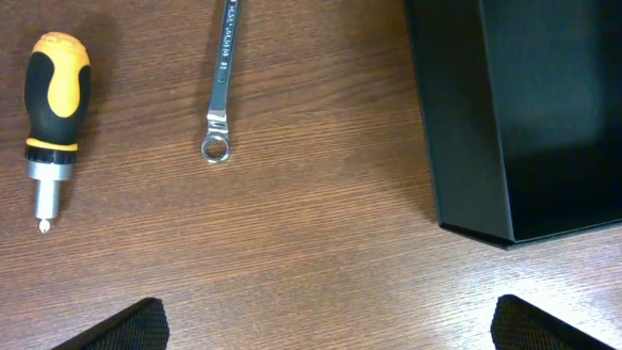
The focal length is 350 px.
Give the horizontal offset in the image from the fingertips to the yellow-and-black screwdriver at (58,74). In m, please.
Answer:
0.154 left
I want to know the distance between the gripper fingertips and the silver wrench. In m, please. Number only.
Answer:
0.164
How far must the end effector move forward until its tips are level with the yellow-and-black screwdriver? In m, please. Number only.
Answer:
0.131
Give the vertical distance between the gripper's pointing direction and the yellow-and-black screwdriver in the hand-mounted camera view. In m, please.
Answer:
0.047 up
